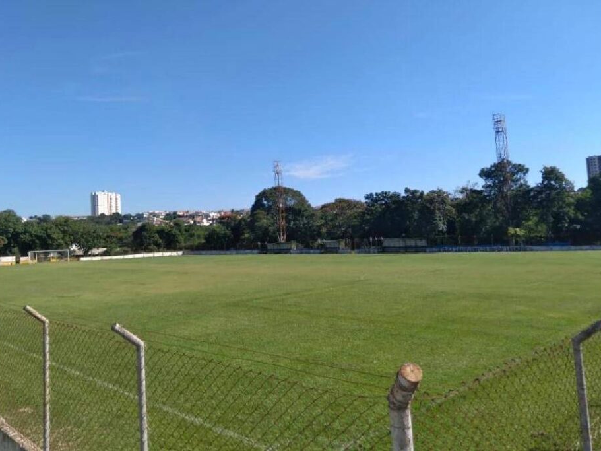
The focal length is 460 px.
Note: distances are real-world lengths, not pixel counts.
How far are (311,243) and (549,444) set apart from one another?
6627cm

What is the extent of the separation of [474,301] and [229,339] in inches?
307

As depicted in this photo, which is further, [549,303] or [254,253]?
[254,253]

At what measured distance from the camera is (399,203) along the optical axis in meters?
59.1

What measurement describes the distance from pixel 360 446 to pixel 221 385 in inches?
111

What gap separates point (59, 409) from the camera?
18.9 ft

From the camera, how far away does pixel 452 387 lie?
20.4ft

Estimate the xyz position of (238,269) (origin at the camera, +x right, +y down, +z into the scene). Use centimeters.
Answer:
(-451, 317, 3336)

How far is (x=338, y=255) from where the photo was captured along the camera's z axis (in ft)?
176

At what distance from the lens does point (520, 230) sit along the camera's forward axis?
51854 millimetres

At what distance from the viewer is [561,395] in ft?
18.7

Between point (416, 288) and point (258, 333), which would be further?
point (416, 288)

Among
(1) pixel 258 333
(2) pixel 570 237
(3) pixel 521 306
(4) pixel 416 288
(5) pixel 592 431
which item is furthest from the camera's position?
(2) pixel 570 237

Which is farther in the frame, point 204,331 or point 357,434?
point 204,331

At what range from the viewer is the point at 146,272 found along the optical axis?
32947mm

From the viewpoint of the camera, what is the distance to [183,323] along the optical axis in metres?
11.6

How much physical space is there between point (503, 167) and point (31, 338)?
55275 millimetres

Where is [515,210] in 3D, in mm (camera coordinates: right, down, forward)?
(24920, -1670, 54149)

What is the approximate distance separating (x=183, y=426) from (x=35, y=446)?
1.47m

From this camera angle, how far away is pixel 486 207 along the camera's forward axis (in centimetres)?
5608

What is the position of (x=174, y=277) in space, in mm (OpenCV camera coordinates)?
(-7501, 3107, 27256)

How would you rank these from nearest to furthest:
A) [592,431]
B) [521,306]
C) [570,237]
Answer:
[592,431]
[521,306]
[570,237]

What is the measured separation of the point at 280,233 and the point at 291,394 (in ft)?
214
